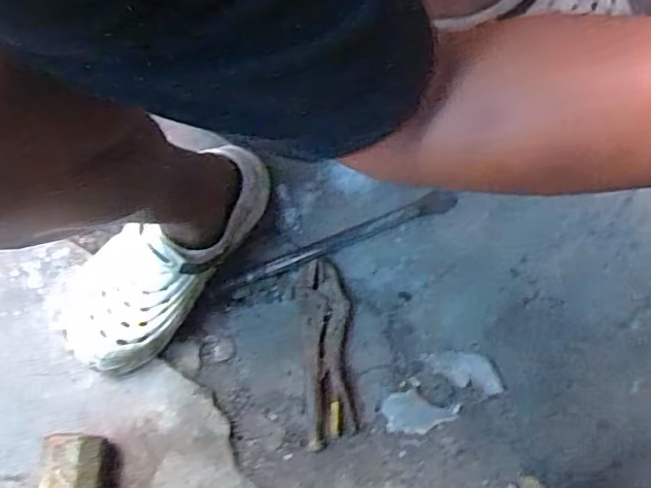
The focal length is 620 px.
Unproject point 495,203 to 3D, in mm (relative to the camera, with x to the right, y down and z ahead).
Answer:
(201, -48, 725)

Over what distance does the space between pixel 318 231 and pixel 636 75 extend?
1.572 feet

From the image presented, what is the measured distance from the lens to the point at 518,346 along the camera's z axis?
0.695 m

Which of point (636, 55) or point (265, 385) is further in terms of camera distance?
point (265, 385)

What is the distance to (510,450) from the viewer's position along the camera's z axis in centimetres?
66.7

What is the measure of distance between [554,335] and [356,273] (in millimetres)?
234

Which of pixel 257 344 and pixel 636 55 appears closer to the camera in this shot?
pixel 636 55

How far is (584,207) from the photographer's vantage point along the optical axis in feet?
2.374

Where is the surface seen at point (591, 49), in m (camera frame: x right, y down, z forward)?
(0.124, -0.091, 0.286)

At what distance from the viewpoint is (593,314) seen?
0.693m

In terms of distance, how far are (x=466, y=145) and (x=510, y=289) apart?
441mm

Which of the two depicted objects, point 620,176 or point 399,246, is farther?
point 399,246

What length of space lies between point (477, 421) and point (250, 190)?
36.4 cm

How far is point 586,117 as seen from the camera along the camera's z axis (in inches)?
11.35

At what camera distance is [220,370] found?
27.65 inches

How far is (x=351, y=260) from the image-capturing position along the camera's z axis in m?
0.726

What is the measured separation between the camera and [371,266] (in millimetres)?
725

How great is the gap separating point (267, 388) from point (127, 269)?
204 millimetres

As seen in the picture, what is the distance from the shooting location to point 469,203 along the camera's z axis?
2.386 feet

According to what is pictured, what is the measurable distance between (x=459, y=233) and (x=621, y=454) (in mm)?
295

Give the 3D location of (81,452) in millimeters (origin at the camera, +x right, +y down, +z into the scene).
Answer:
(-237, 203, 605)
